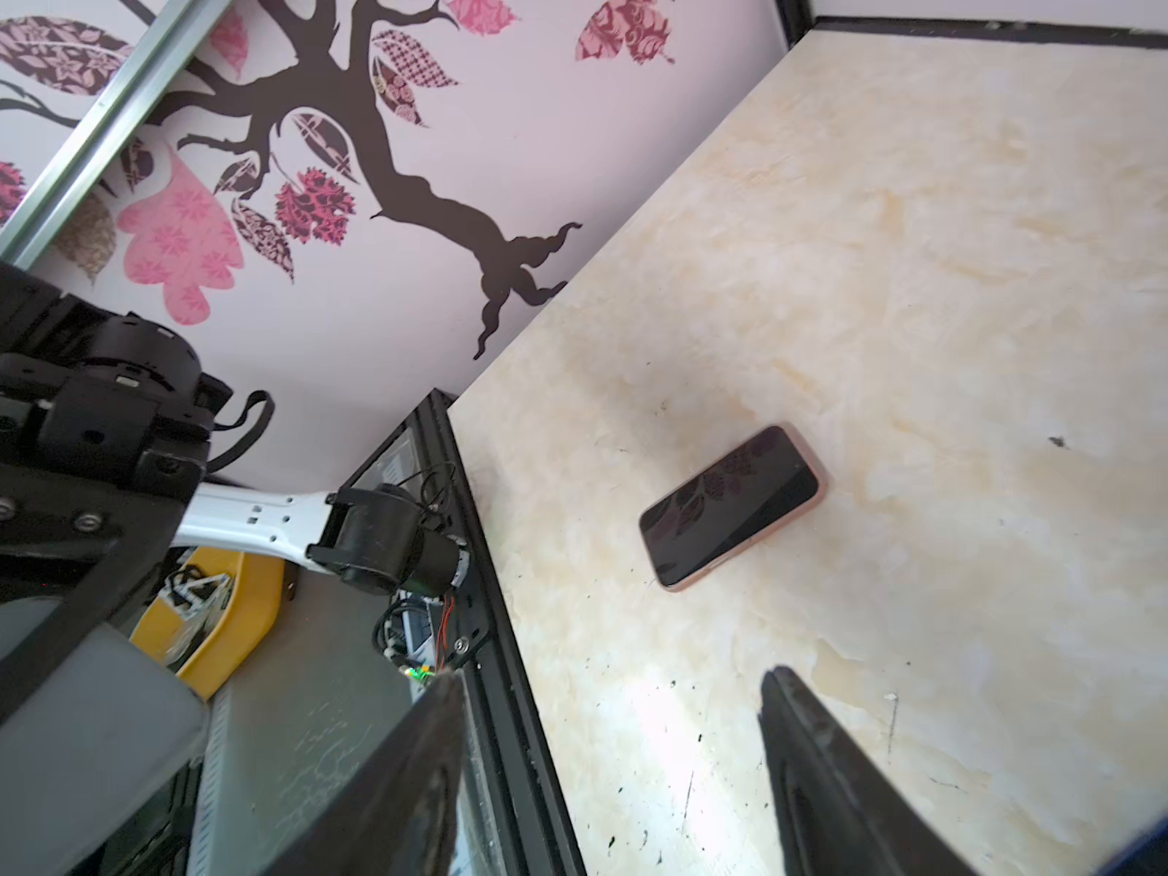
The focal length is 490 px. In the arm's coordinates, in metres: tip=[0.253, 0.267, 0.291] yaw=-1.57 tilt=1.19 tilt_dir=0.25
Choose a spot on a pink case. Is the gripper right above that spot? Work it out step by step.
Pink case: pixel (730, 506)
Where the gripper would land: (854, 776)
Offset right in the picture ≈ -0.043 m
Offset up in the picture ≈ 0.169 m
Picture right, in the arm's axes = (cos(yaw), sin(yaw)) = (cos(-1.57), sin(-1.57)) = (0.001, -1.000)
Picture up, in the arm's axes = (-sin(yaw), cos(yaw)) = (1.000, 0.001)
Move = offset right × picture right + offset up × picture up = -0.043 × (0.001, -1.000) + 0.169 × (1.000, 0.001) = (0.169, 0.043) m
Goal = tip + move = (0.253, 0.267) + (0.169, 0.043) = (0.422, 0.310) m
Length of the move = √(0.169² + 0.043²) = 0.174 m
Lined up (within 0.02 m)? 0.174 ≥ 0.02, so no
